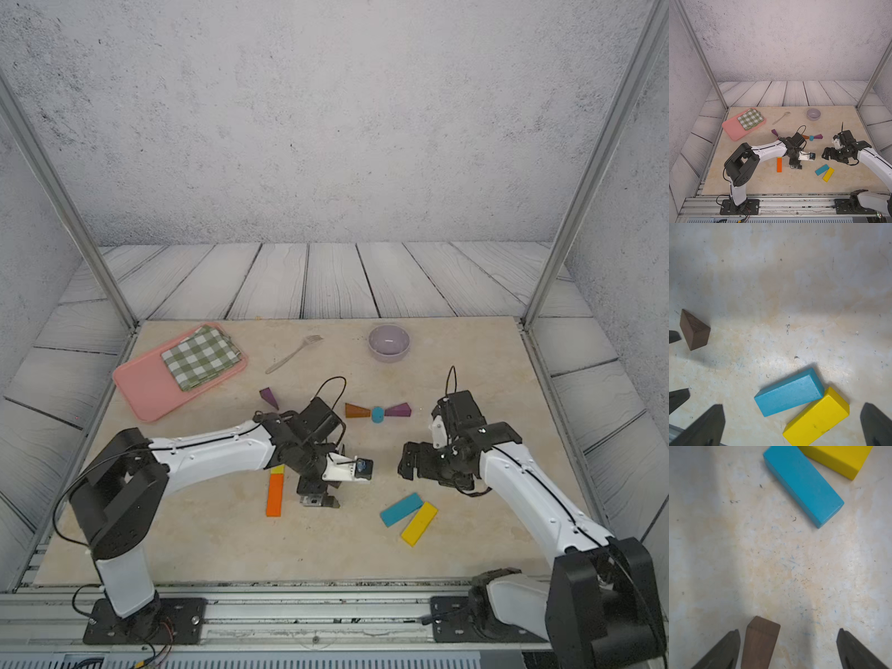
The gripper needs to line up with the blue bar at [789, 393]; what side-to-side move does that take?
7 millimetres left to line up with the blue bar at [789, 393].

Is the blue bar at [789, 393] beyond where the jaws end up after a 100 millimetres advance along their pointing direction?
no

